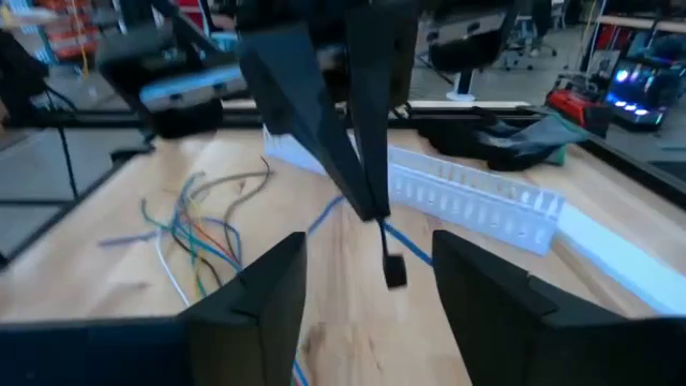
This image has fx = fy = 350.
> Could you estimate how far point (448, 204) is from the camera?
38 centimeters
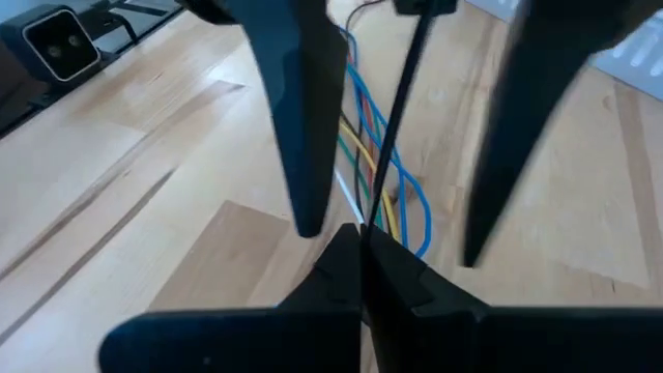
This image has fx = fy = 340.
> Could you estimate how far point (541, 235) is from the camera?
18 centimeters
